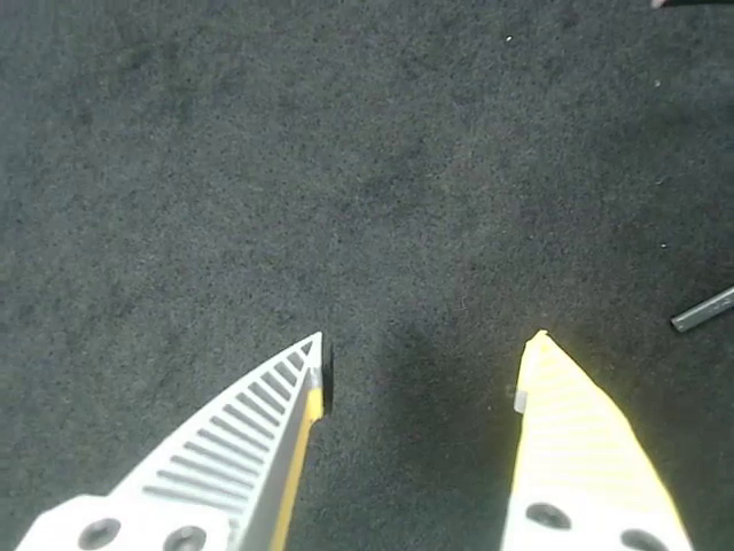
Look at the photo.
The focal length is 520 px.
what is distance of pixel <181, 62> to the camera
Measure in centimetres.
Maybe 16.5 centimetres.
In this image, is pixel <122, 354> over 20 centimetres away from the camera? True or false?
False.
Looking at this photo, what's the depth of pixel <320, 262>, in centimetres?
Pixel <320, 262> sits about 16.2 centimetres away.
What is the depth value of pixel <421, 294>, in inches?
6.3 inches or so.
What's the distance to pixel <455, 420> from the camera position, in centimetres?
Looks like 15.9 centimetres.
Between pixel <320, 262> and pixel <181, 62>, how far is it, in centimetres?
About 7.7 centimetres apart.
